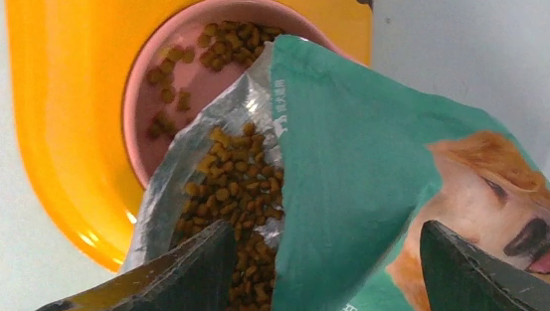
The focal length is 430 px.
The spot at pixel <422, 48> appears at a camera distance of 0.341 m.
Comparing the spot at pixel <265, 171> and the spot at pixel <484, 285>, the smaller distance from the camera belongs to the spot at pixel <484, 285>.
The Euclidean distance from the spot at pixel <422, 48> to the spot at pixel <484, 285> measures 0.293 m.
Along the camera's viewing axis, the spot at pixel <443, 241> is 0.114 m out.
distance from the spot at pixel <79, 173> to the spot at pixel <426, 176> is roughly 0.161 m
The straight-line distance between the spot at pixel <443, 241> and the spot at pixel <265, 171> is 0.122 m.
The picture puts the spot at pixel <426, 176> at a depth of 0.148 m.
